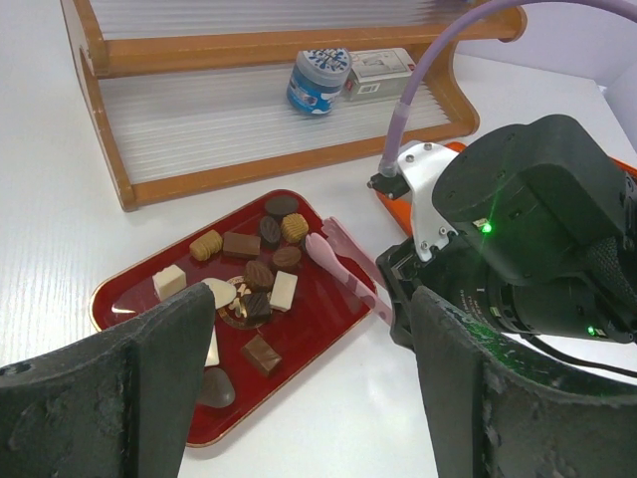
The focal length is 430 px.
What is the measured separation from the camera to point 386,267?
30.0 centimetres

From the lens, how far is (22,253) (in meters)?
0.39

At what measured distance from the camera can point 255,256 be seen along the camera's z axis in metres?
0.43

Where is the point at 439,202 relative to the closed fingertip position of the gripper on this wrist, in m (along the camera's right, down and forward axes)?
(0.063, -0.037, 0.064)

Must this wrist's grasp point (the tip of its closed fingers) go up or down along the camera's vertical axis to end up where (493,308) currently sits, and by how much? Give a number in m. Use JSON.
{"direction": "down", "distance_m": 0.023}

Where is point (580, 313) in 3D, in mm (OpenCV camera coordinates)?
(130, 37, 208)

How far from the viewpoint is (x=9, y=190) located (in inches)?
16.00

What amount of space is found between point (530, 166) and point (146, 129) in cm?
42.4

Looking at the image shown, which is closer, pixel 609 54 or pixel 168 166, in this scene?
pixel 168 166

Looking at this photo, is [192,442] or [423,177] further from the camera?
[192,442]

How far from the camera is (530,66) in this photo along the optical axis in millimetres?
797

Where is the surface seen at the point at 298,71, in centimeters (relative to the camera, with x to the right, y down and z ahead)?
(-2.4, -19.8, 50.7)

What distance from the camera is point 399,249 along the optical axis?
11.68 inches

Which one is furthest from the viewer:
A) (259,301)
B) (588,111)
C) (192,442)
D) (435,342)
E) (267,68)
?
(588,111)

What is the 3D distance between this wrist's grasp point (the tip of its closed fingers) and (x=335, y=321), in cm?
29.7

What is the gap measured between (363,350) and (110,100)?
390 mm

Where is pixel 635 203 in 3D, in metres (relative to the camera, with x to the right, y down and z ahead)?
(0.147, -0.016, 0.193)

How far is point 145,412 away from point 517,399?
7.6cm

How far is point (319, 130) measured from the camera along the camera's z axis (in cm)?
55.4

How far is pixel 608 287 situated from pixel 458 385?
133 mm

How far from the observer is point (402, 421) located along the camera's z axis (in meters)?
0.41

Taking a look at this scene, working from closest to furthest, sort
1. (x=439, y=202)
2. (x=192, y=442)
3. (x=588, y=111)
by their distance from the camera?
(x=439, y=202)
(x=192, y=442)
(x=588, y=111)

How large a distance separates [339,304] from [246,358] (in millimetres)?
112

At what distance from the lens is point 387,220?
20.62 inches

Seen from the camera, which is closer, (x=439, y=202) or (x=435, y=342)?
(x=435, y=342)

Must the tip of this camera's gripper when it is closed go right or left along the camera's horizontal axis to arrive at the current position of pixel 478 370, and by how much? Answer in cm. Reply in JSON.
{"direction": "right", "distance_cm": 3.4}

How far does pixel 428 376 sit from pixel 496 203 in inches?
3.76
